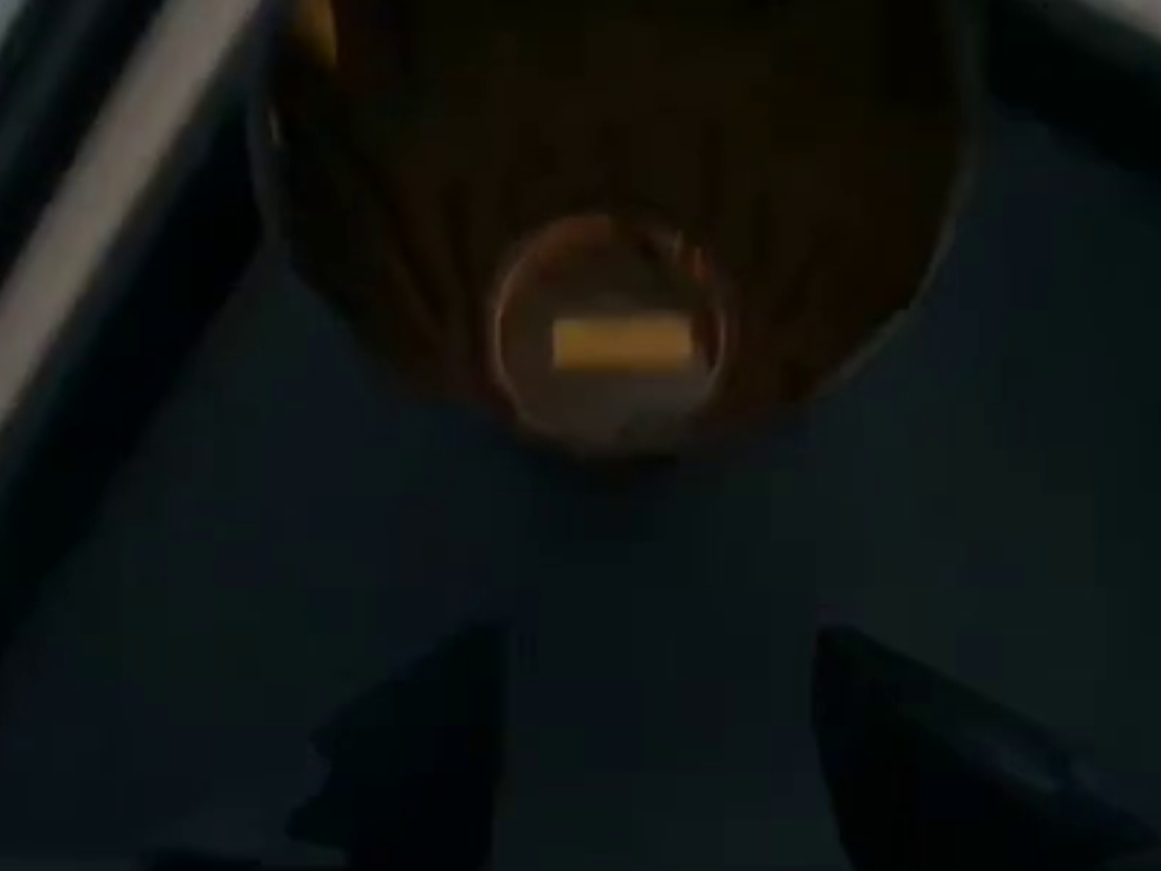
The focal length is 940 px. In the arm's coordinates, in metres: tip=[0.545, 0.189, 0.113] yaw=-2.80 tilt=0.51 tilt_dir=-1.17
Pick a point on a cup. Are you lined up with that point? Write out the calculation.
Cup: pixel (600, 247)
Going straight down, the gripper lands at: (657, 675)
Gap right in the image ~ -0.011 m
Gap up in the image ~ 0.089 m
Image right, in the arm's axes = (cos(yaw), sin(yaw)) = (cos(-2.80), sin(-2.80)) = (-0.942, -0.335)
Image up, in the arm's axes = (-sin(yaw), cos(yaw)) = (0.335, -0.942)
Move = gap right * image right + gap up * image up = -0.011 * (-0.942, -0.335) + 0.089 * (0.335, -0.942) = (0.040, -0.080) m
Target = tip + move = (0.545, 0.189) + (0.040, -0.080) = (0.585, 0.109) m
Length of the move = sqrt(0.040**2 + (-0.080)**2) = 0.089 m
Lined up (within 0.02 m)? 0.089 >= 0.02, so no
